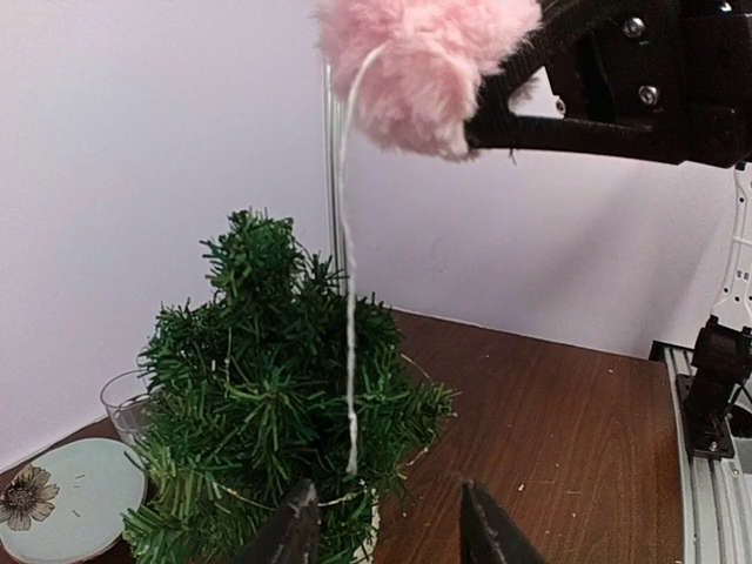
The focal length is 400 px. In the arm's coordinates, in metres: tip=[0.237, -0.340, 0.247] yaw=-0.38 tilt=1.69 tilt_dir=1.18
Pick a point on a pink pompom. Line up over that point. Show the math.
Pink pompom: at (418, 91)
Going straight down, the gripper lands: below the image
Error right in the image ≈ 0.010 m
Error up in the image ≈ 0.013 m
Image right, in the arm's axes = (cos(yaw), sin(yaw)) = (cos(-0.38), sin(-0.38)) = (0.929, -0.371)
Image up, in the arm's axes = (-sin(yaw), cos(yaw)) = (0.371, 0.929)
Move = error right × image right + error up × image up = 0.010 × (0.929, -0.371) + 0.013 × (0.371, 0.929) = (0.014, 0.008) m
Target = tip + move = (0.237, -0.340) + (0.014, 0.008) = (0.251, -0.332) m
Distance to move = √(0.014² + 0.008²) = 0.016 m
Lined up already (within 0.02 m)? 0.016 < 0.02, so yes
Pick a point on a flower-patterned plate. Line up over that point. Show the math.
Flower-patterned plate: at (79, 502)
Going straight down, the gripper lands: below the image
Error right in the image ≈ -0.342 m
Error up in the image ≈ 0.142 m
Image right, in the arm's axes = (cos(yaw), sin(yaw)) = (cos(-0.38), sin(-0.38)) = (0.929, -0.371)
Image up, in the arm's axes = (-sin(yaw), cos(yaw)) = (0.371, 0.929)
Move = error right × image right + error up × image up = -0.342 × (0.929, -0.371) + 0.142 × (0.371, 0.929) = (-0.265, 0.259) m
Target = tip + move = (0.237, -0.340) + (-0.265, 0.259) = (-0.028, -0.081) m
Distance to move = √((-0.265)² + 0.259²) = 0.371 m
Lined up already (within 0.02 m)? 0.371 ≥ 0.02, so no
